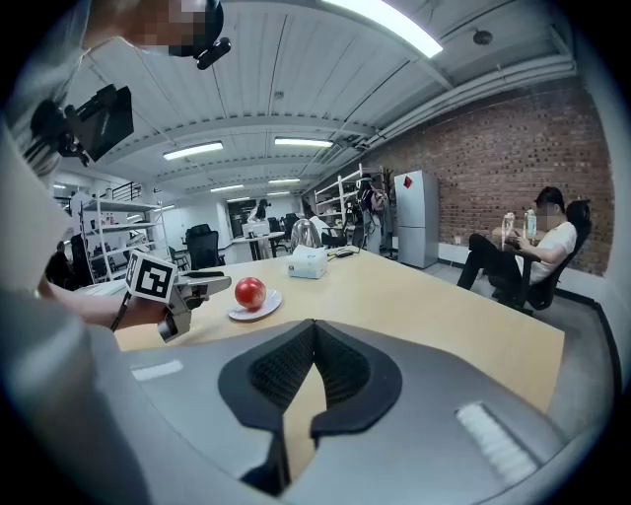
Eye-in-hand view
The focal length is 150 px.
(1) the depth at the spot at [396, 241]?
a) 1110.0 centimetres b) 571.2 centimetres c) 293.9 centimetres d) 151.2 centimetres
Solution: c)
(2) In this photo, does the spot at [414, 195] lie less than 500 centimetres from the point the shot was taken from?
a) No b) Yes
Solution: b)
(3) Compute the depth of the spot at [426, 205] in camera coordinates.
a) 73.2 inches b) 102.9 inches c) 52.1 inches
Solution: a)
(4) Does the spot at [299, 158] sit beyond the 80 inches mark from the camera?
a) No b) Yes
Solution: b)
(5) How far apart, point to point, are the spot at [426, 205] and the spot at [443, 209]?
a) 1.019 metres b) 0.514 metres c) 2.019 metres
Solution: b)
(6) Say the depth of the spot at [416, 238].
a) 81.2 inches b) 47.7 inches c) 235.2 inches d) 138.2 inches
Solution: a)
